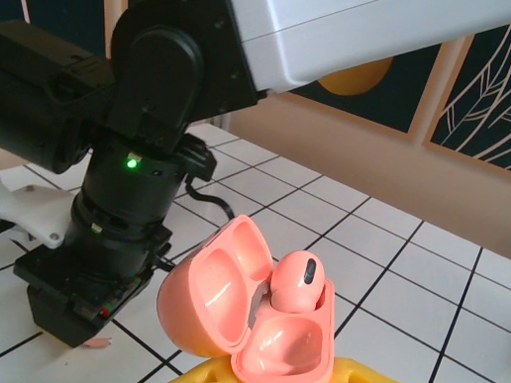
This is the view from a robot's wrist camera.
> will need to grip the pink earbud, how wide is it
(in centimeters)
1.6 cm
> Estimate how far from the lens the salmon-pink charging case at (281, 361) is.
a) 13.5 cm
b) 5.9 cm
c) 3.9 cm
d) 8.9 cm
d
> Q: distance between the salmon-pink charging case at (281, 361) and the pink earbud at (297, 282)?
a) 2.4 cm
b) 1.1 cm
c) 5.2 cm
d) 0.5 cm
a
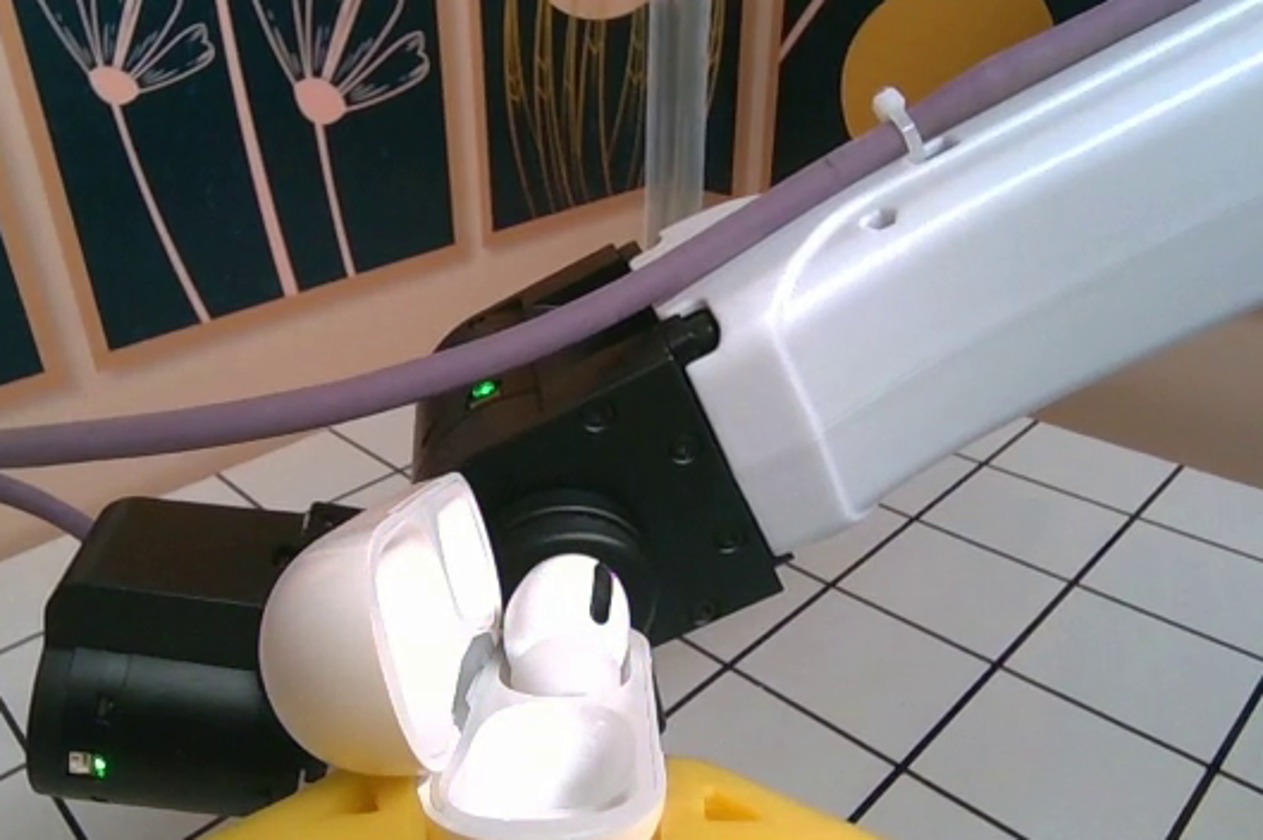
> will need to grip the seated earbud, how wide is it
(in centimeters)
1.5 cm
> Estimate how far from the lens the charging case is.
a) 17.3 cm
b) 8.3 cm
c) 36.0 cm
b
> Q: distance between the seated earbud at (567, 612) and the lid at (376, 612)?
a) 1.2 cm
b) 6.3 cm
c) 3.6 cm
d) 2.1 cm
c
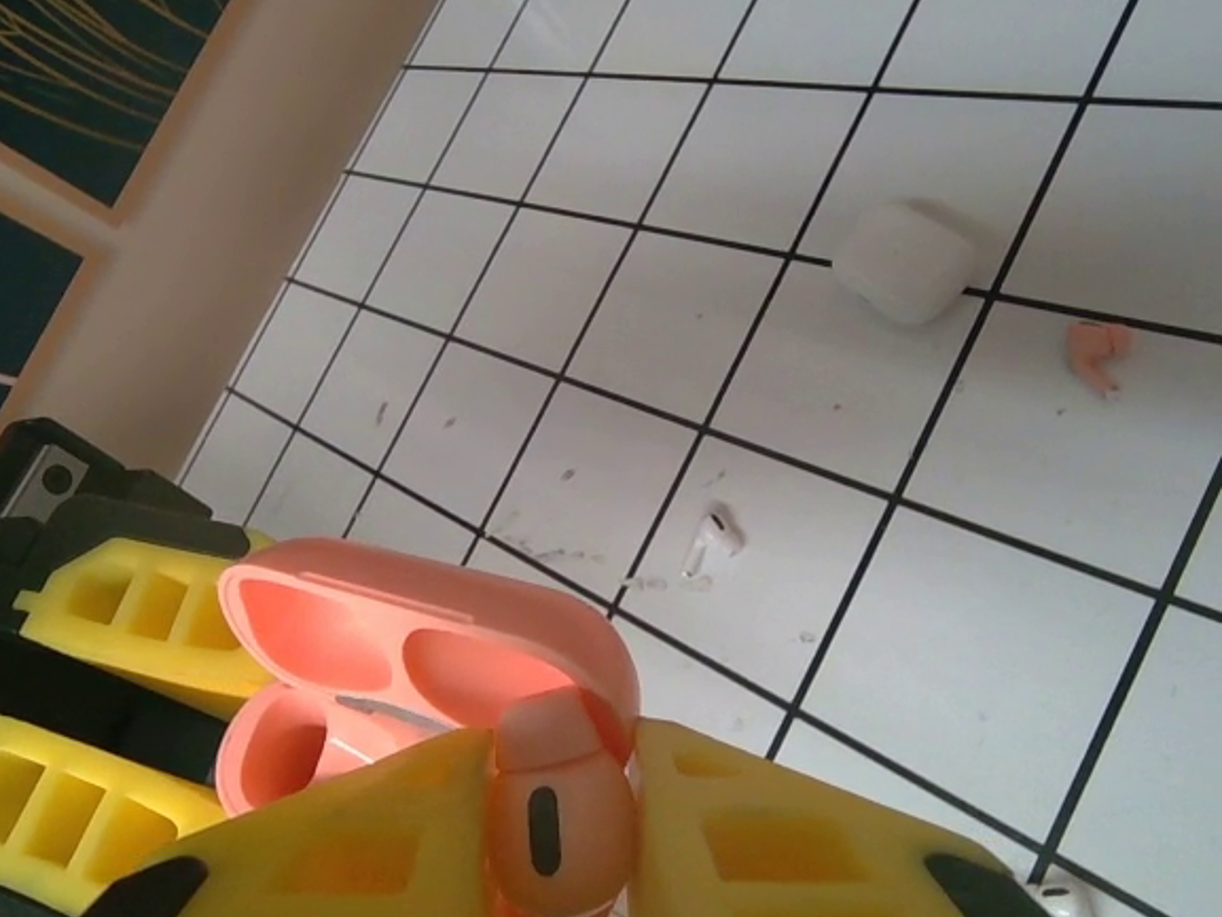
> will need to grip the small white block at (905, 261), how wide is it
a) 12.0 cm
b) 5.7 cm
b
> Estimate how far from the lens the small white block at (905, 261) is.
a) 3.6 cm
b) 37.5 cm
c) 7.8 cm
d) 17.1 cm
b
